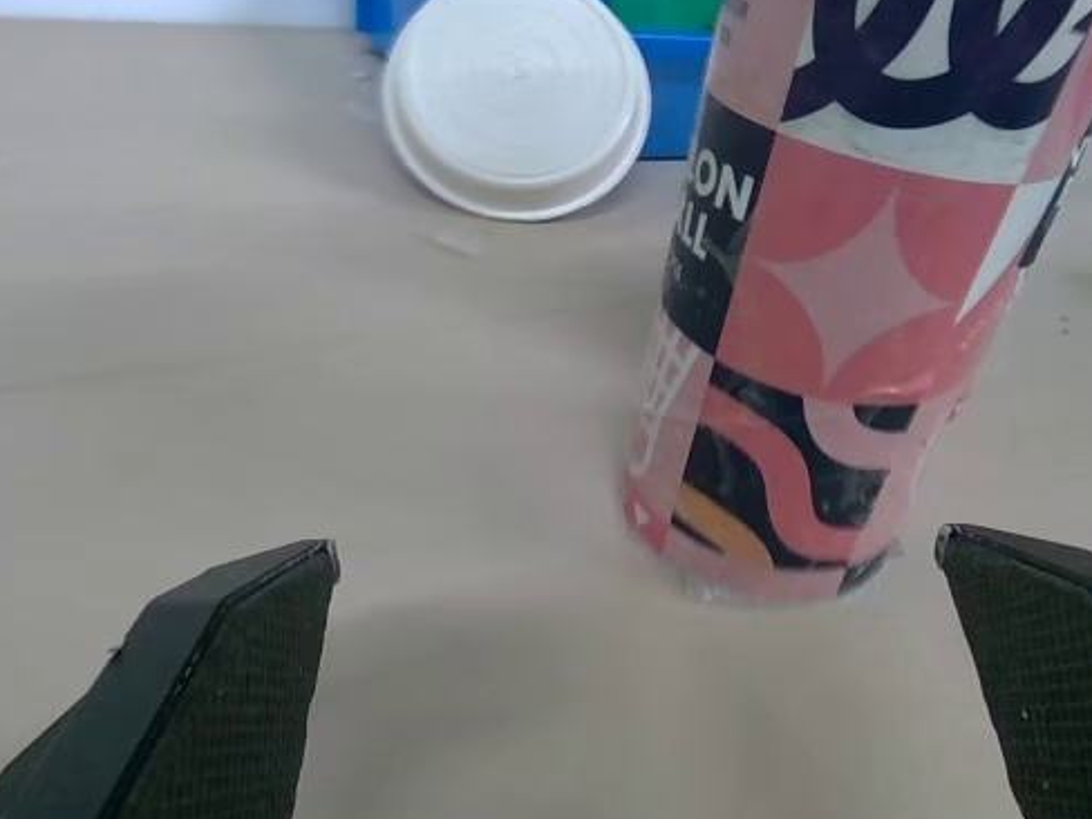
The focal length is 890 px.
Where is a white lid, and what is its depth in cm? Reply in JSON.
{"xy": [513, 83], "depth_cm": 32.4}
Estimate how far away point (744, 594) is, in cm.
18.4
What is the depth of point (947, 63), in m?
0.123
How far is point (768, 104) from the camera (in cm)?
13.6
